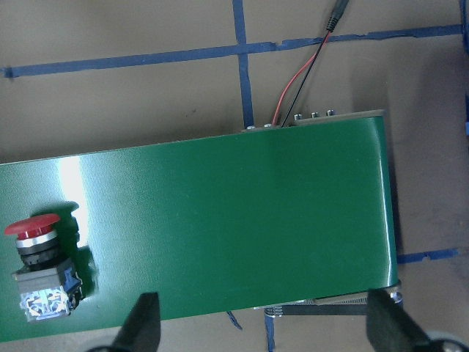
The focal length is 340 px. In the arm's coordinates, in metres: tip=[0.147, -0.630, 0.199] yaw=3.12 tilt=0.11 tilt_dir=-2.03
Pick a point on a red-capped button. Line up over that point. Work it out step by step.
Red-capped button: pixel (34, 226)
Spot straight below the gripper: (243, 241)
Gap right in the picture ≈ -0.165 m
Gap up in the picture ≈ 0.020 m
Picture right, in the arm's axes = (cos(yaw), sin(yaw)) = (cos(3.12), sin(3.12)) = (-1.000, 0.022)
Picture up, in the arm's axes = (-sin(yaw), cos(yaw)) = (-0.022, -1.000)
Move = gap right * picture right + gap up * picture up = -0.165 * (-1.000, 0.022) + 0.020 * (-0.022, -1.000) = (0.165, -0.024) m
Target = tip + move = (0.147, -0.630) + (0.165, -0.024) = (0.312, -0.654) m
Length of the move = sqrt(0.165^2 + (-0.024)^2) = 0.167 m
Lined up before the move (within 0.02 m)? 0.167 >= 0.02, so no
